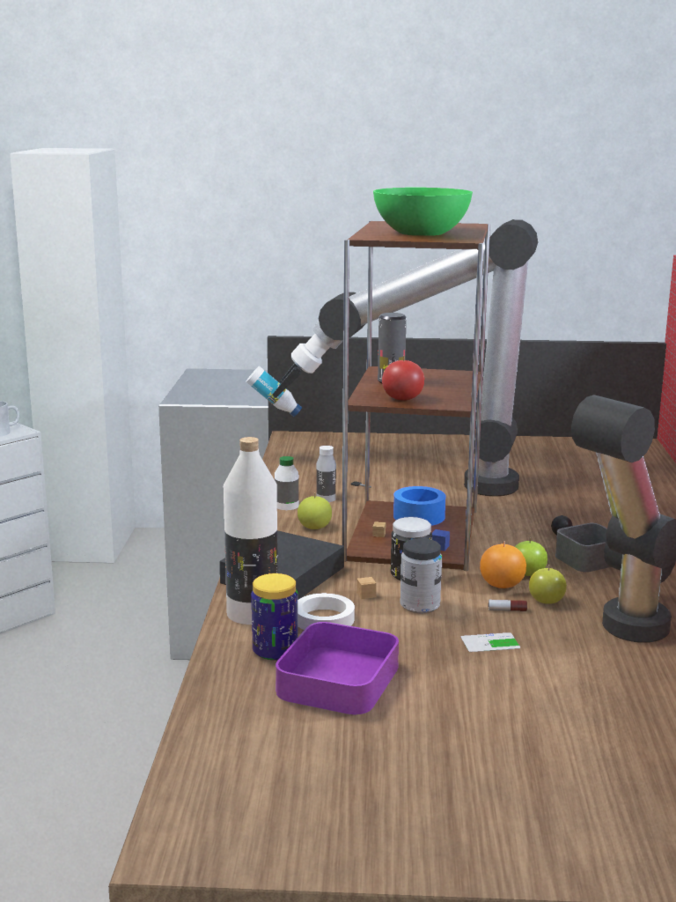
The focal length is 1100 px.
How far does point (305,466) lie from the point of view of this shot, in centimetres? 262cm
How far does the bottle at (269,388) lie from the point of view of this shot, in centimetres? 254cm
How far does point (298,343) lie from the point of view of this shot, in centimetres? 282cm
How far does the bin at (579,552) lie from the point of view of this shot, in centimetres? 205cm
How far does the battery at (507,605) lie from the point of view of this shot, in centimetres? 189cm
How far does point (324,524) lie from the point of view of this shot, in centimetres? 223cm
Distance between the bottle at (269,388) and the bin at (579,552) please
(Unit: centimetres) 85cm
